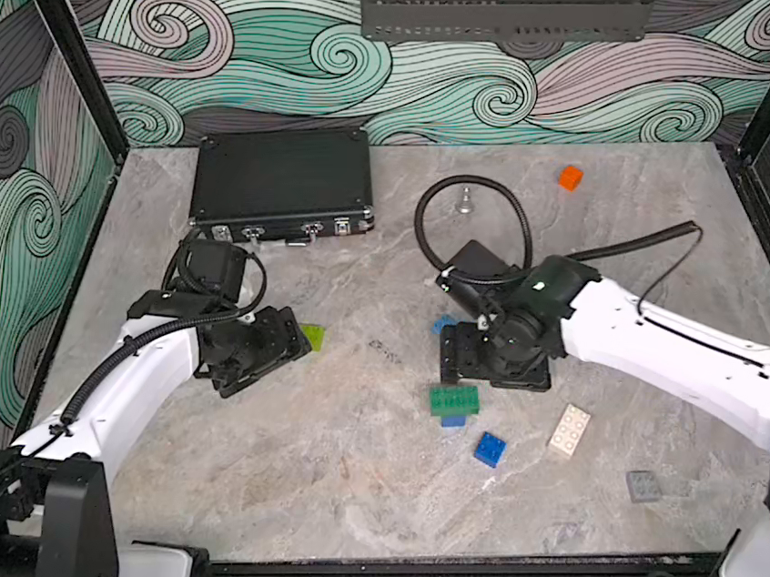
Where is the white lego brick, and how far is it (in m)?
(572, 423), 0.884 m
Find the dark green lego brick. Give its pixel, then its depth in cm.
(444, 401), 86.6 cm
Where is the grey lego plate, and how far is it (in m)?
(643, 485), 0.831 m
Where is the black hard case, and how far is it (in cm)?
(328, 187), 110.5 cm
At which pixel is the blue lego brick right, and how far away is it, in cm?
(489, 449), 86.1 cm
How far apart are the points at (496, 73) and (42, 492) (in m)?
0.93
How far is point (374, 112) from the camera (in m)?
1.21
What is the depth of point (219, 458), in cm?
87.2
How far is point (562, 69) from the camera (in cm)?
115.8
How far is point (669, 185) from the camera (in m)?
1.19
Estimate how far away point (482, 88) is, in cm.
118.8
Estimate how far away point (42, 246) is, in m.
1.03
